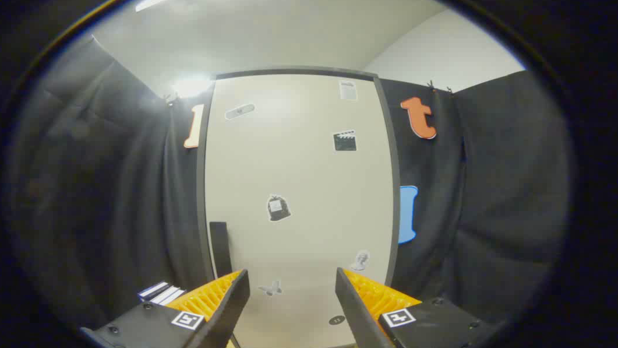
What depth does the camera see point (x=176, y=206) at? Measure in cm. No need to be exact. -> Approximately 78 cm.
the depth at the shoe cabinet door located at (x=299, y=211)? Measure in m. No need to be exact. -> Approximately 0.32 m.
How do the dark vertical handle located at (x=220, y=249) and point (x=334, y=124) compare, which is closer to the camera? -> The dark vertical handle located at (x=220, y=249).
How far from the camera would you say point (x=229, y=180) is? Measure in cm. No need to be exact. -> Approximately 31 cm.
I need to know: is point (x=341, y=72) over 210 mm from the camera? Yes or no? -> Yes.
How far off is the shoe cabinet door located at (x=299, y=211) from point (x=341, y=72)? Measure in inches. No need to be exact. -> Approximately 14 in.
